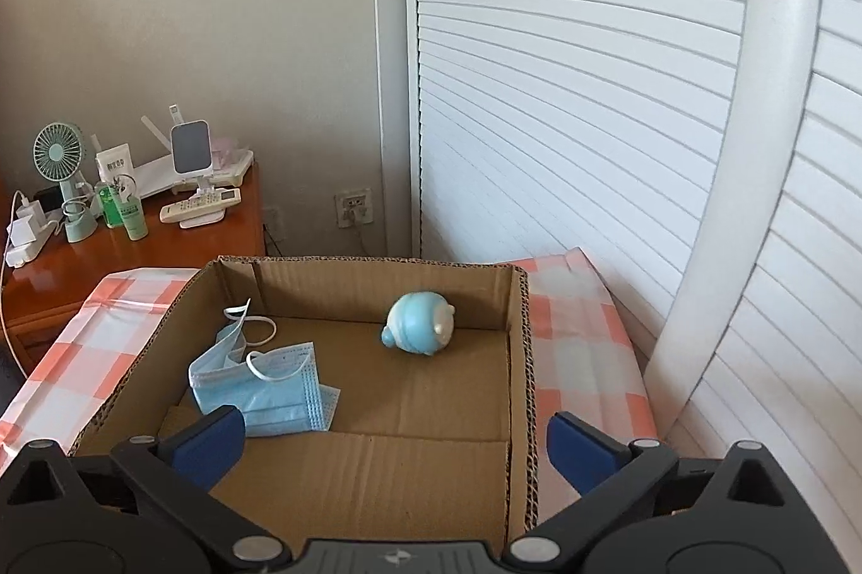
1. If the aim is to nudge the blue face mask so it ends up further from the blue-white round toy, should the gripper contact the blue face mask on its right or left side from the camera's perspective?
right
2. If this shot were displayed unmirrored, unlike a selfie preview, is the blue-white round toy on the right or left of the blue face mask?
right
